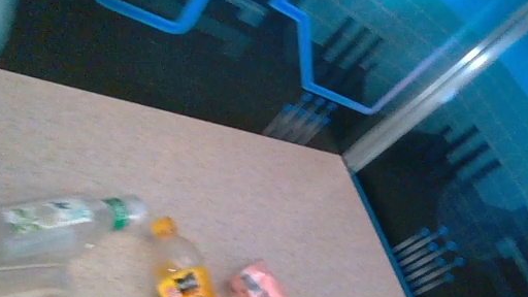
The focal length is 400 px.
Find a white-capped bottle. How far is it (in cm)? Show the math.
Position in the image: (51, 229)
Opposite edges: (57, 197), (66, 259)
Size in pixels = sqrt((66 - 57)**2 + (259 - 197)**2) = 63 px
True size ~ 6.7 cm
Depth = focal length * true size / size in pixels = 400 * 6.7 / 63 = 42.5 cm
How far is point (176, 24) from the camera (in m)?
0.557
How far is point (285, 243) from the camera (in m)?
0.704
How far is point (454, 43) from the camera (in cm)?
79.9
